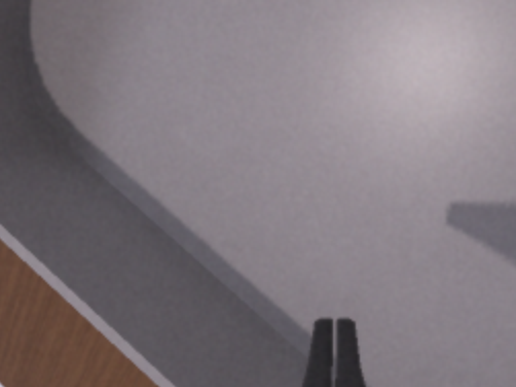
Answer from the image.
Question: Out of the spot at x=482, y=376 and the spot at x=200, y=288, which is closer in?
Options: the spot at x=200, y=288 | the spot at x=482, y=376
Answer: the spot at x=482, y=376

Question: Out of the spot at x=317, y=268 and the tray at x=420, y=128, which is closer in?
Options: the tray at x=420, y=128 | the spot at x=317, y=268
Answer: the tray at x=420, y=128

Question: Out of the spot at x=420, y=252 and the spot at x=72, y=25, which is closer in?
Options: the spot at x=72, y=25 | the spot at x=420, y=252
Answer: the spot at x=420, y=252

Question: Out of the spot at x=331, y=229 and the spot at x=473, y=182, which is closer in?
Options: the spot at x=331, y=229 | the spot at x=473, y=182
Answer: the spot at x=473, y=182

